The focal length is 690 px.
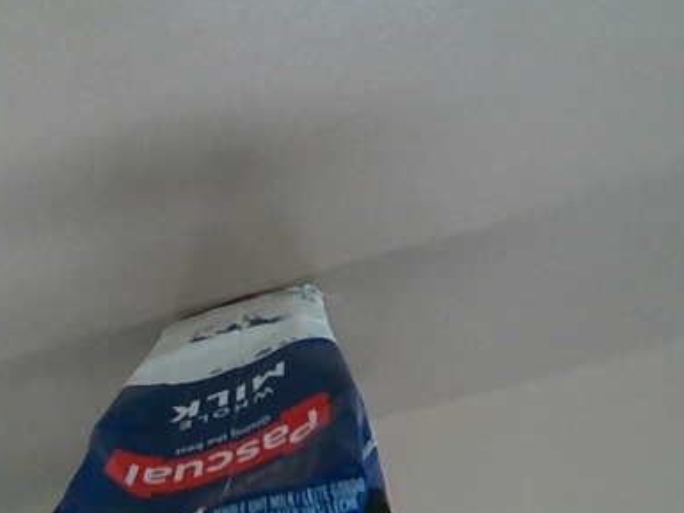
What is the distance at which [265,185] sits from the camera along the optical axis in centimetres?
30.0

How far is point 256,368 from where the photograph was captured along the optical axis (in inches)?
7.05

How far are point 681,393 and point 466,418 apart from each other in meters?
0.104

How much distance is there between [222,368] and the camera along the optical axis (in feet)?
0.602

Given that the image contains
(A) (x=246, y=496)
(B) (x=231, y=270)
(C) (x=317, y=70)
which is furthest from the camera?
(B) (x=231, y=270)

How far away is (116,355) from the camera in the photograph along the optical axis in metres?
0.316

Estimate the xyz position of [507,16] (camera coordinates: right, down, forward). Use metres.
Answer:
(0.067, -0.098, 0.290)

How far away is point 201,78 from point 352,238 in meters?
0.096

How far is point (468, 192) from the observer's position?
310mm

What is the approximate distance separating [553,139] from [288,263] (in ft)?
0.415

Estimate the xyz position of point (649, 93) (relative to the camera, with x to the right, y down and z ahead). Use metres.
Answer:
(0.129, -0.069, 0.305)

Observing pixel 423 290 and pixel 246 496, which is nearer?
pixel 246 496

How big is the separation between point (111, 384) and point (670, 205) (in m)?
0.269

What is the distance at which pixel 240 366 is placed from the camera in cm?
18.1

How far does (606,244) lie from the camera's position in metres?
0.323

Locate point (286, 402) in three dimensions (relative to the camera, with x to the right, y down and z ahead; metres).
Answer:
(-0.013, 0.033, 0.157)

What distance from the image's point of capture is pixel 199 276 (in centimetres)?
30.9

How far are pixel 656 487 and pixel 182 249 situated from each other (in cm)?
26.8

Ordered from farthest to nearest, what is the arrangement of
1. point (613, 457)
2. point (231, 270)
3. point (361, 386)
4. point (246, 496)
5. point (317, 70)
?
point (613, 457) → point (361, 386) → point (231, 270) → point (317, 70) → point (246, 496)

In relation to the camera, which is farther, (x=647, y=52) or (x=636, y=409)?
(x=636, y=409)

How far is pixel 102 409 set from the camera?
0.324 m

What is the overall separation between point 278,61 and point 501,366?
176 mm
